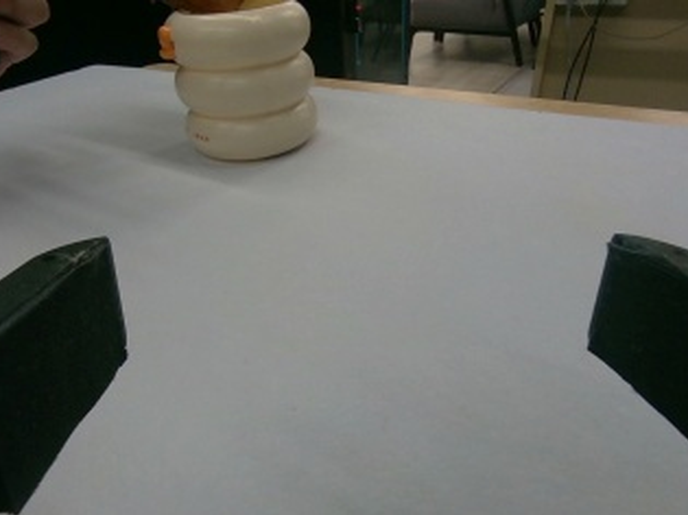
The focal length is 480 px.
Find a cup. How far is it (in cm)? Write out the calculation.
Position in the image: (245, 88)
Opposite edges: (176, 86), (313, 74)
Size in the image = √((313 - 176)² + (86 - 74)²) = 138 px
Actual size ≈ 9.8 cm
Distance from the camera = focal length × actual size / size in the image = 480 × 9.8 / 138 = 34.1 cm
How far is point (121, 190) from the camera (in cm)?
33.2
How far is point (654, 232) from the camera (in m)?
0.242
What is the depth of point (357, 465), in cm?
15.2
